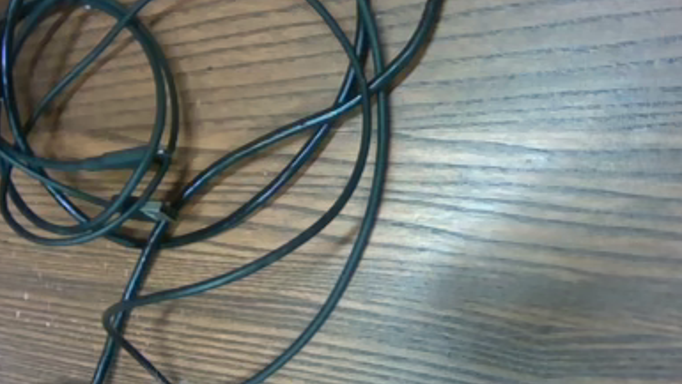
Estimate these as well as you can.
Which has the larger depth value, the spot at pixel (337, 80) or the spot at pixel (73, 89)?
The spot at pixel (73, 89).

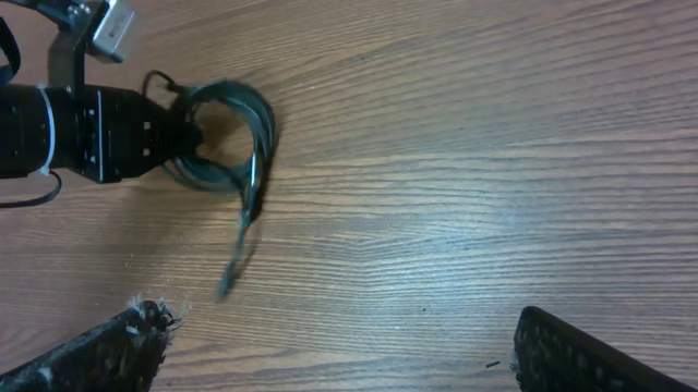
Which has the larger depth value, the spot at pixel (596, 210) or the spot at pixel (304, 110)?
The spot at pixel (304, 110).

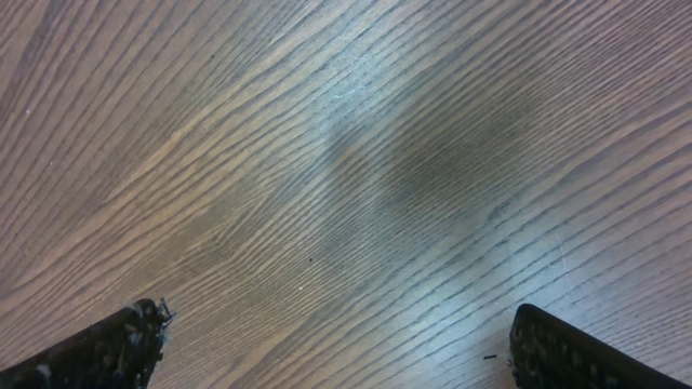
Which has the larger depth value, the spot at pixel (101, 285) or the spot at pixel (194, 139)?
The spot at pixel (101, 285).

